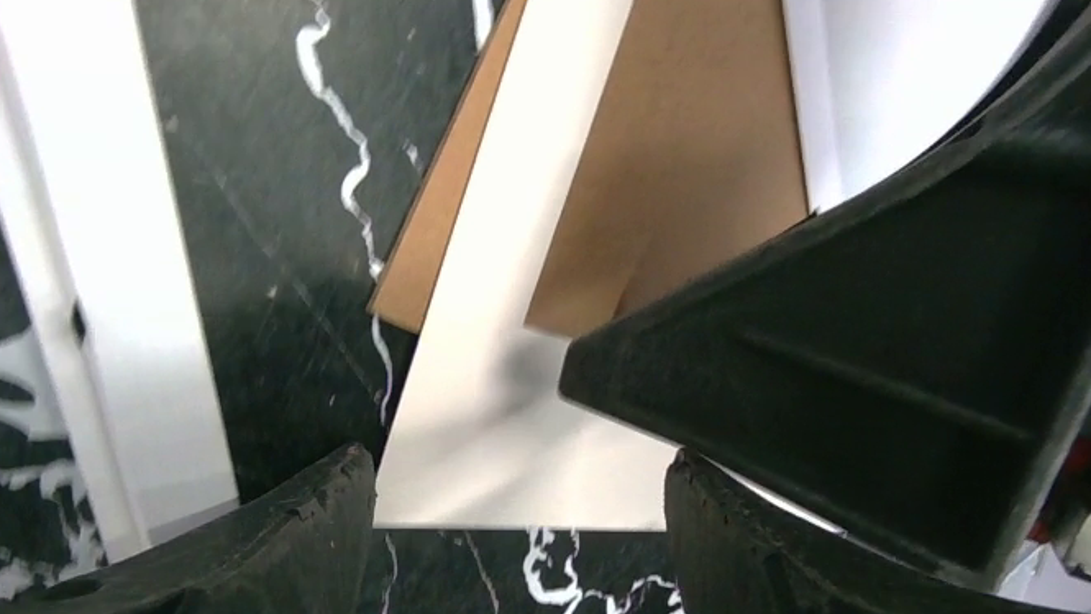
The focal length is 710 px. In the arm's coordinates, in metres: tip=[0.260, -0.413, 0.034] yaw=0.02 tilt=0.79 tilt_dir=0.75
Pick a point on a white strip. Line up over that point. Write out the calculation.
White strip: pixel (50, 73)
Where the gripper would land: (467, 428)
Error right in the picture ≈ -0.067 m
Error up in the picture ≈ 0.075 m
Picture right, in the arm's axes = (cos(yaw), sin(yaw)) = (cos(0.02), sin(0.02)) = (1.000, 0.020)
Picture up, in the arm's axes = (-sin(yaw), cos(yaw)) = (-0.020, 1.000)
Move = error right × picture right + error up × picture up = -0.067 × (1.000, 0.020) + 0.075 × (-0.020, 1.000) = (-0.069, 0.074) m
Target = tip + move = (0.260, -0.413) + (-0.069, 0.074) = (0.191, -0.339) m
Length of the move = √((-0.069)² + 0.074²) = 0.101 m
Already lined up (within 0.02 m)? 0.101 ≥ 0.02, so no
